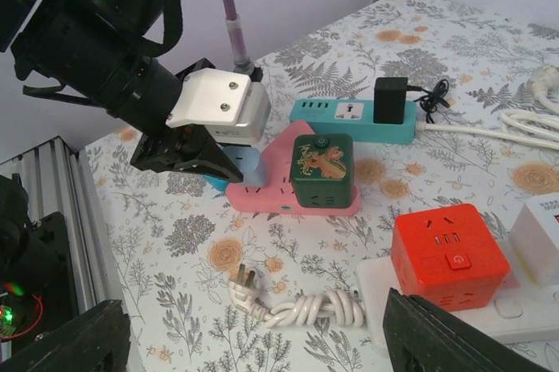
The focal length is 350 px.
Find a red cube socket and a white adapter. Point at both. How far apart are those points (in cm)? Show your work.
Red cube socket: pixel (450, 263), depth ≈ 23.2 cm
White adapter: pixel (552, 237), depth ≈ 23.8 cm
Gap across the image ≈ 7.7 cm
Depth gap = 23.8 − 23.2 = 0.6 cm
Straight-line distance = √(gap across the image² + depth gap²) = √(7.7² + 0.6²) = 7.7 cm
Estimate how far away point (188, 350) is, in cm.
32.8
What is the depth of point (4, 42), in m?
0.21
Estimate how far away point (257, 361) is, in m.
0.31
